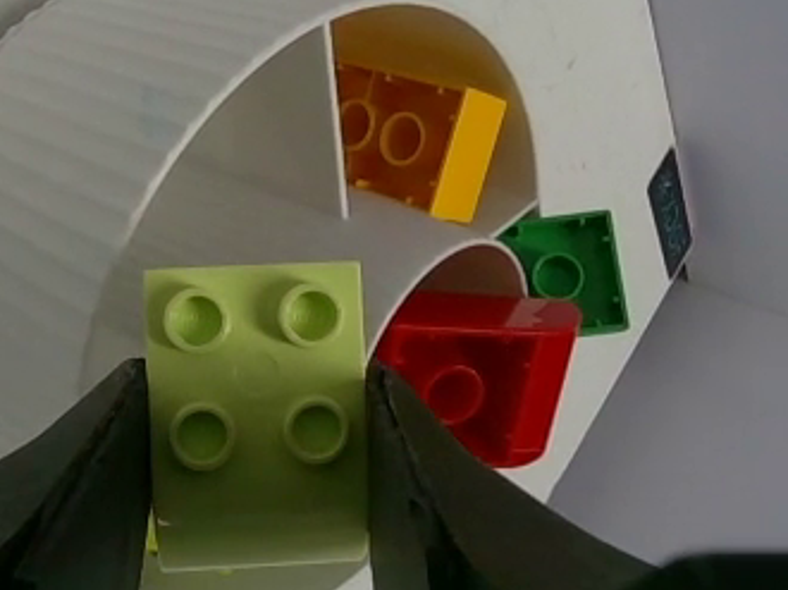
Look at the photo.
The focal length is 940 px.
Q1. How much more forward travel do the fingers need to be level with the orange-yellow brick in mm? Use a full sentence.
A1. Measured along the approach axis, the fingertips are short of the orange-yellow brick by 86 mm.

Q2. Gripper needs to go left or right to reach the orange-yellow brick? Use a full sentence.
A2. The lateral correction needed for the orange-yellow brick is to the right.

